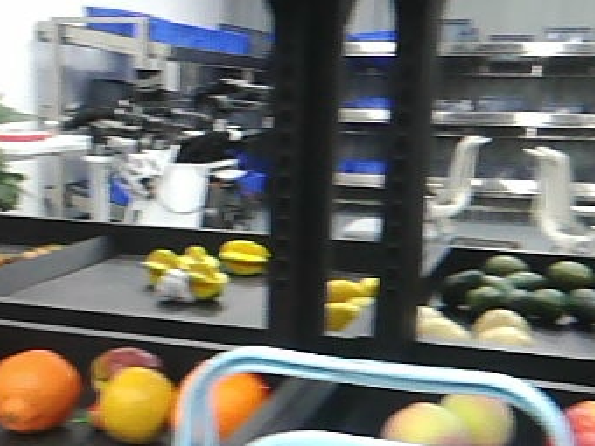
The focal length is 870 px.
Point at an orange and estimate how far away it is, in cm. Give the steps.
Position in the image: (35, 387)
Edges: (34, 348), (34, 431)
Size in pixels = 431 - 348 = 83 px
True size ~ 9.0 cm
Depth = focal length * true size / size in pixels = 870 * 9.0 / 83 = 94.3 cm
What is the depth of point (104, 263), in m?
1.847
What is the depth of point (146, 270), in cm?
180.0
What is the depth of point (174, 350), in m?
1.057
